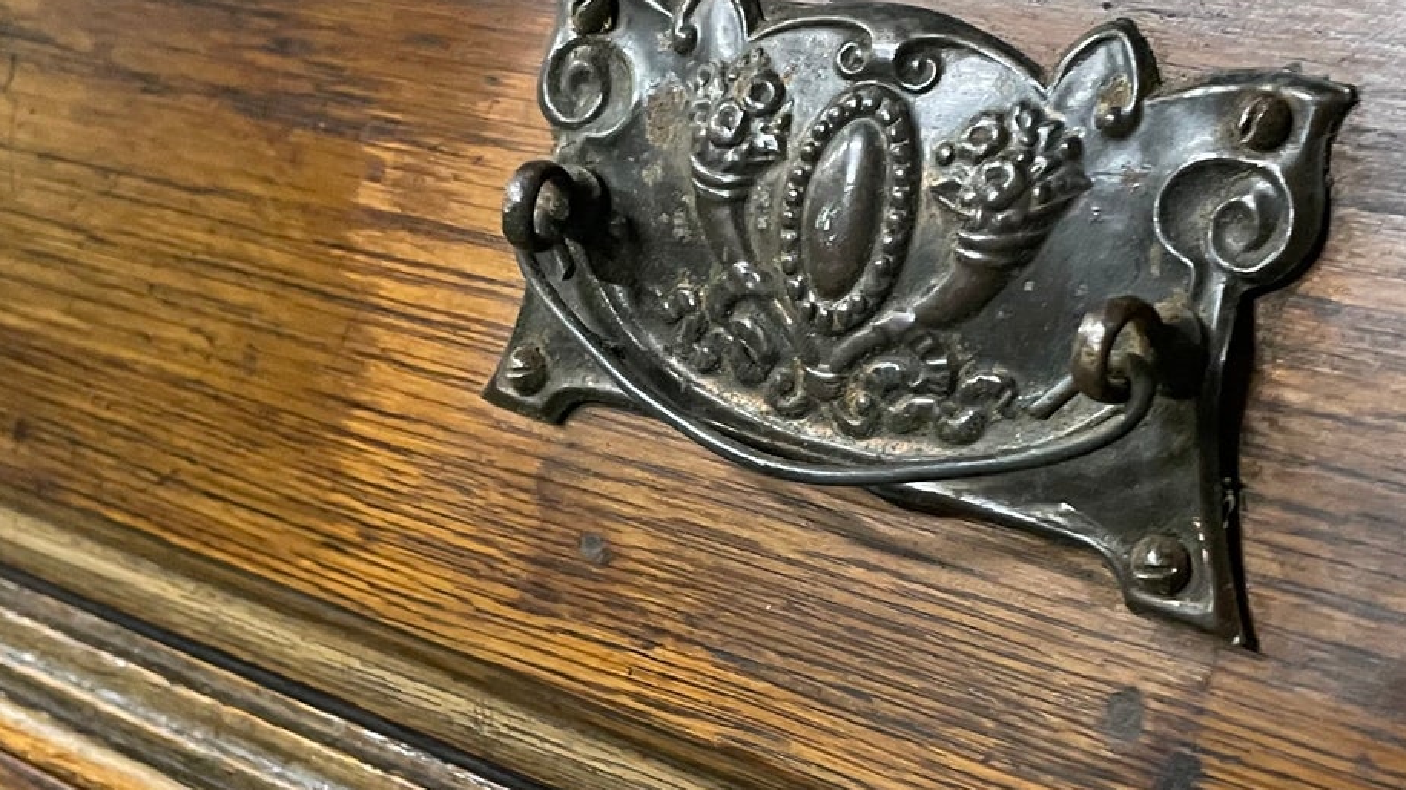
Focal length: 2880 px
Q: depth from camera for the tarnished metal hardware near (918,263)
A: 36.3 centimetres
